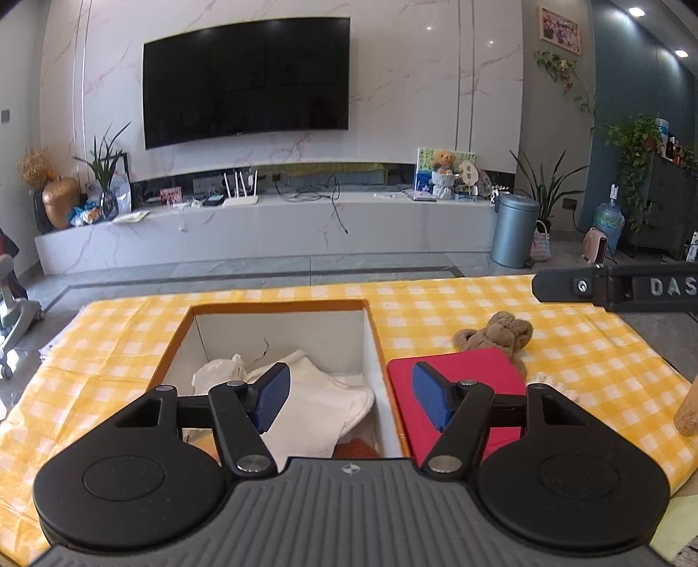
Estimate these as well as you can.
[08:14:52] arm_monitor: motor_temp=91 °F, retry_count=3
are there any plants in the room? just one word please yes
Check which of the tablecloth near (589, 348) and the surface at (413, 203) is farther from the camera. the surface at (413, 203)
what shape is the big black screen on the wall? a wide rectangle
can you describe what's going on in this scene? it's a living room seen from behind a black gripper, with a checked cloth spread out in front. an open box with some pale fabric inside sits on the cloth, next to a red flat item and a brown fluffy thing. further back there's a marble-look wall with a big screen, a long low ledge and several plants.
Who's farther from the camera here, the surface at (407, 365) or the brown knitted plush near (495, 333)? the brown knitted plush near (495, 333)
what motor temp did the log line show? 91 °F
